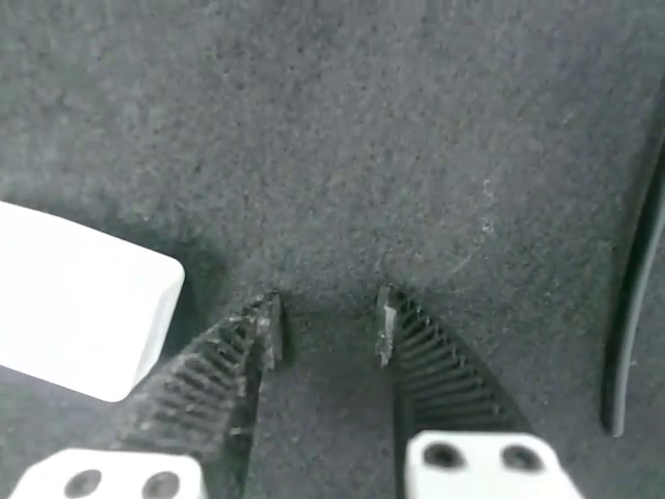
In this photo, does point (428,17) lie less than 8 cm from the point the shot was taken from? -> no
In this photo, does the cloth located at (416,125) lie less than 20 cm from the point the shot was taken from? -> yes
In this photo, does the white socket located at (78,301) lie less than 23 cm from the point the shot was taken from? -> yes
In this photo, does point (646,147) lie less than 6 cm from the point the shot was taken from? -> no
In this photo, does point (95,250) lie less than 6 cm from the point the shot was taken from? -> no
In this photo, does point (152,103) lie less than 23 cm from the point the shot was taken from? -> yes
